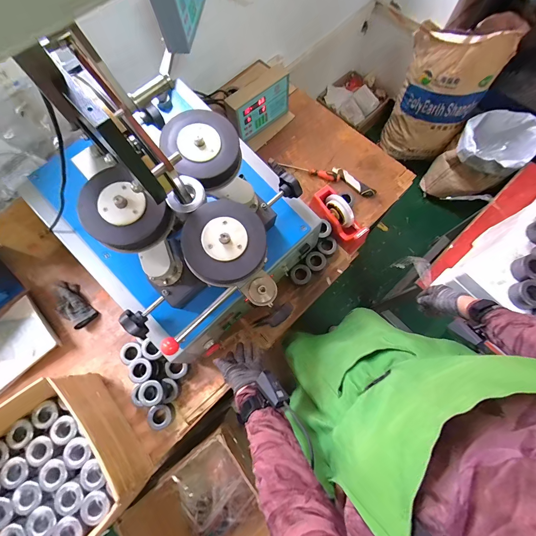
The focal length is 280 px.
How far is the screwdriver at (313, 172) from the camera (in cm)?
94.3
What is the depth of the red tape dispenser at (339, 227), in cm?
84.3
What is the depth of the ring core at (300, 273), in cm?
82.8
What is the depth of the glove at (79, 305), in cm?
81.1
